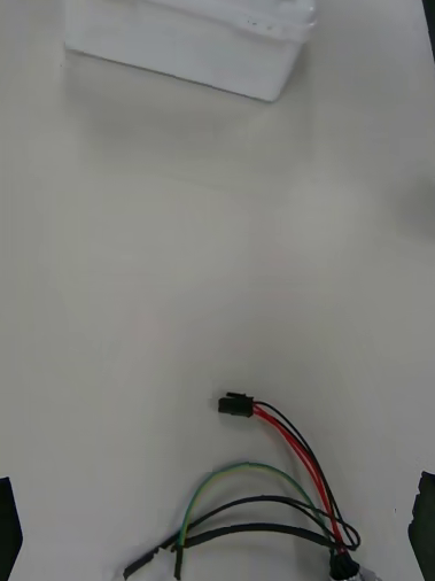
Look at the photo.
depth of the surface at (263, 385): 36 cm
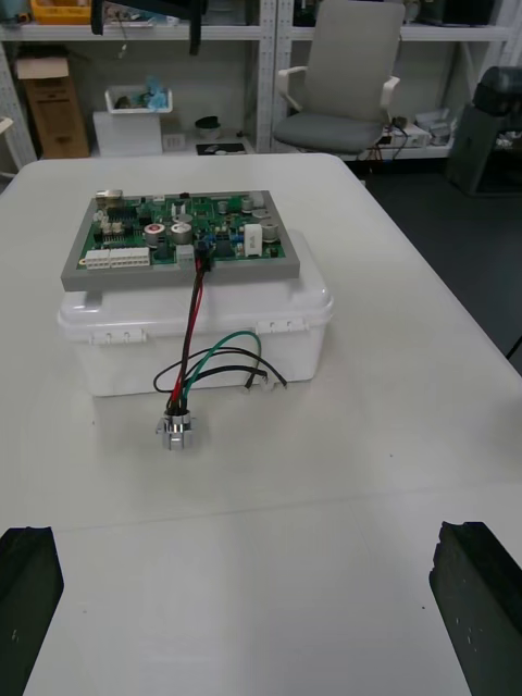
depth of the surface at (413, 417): 43 cm
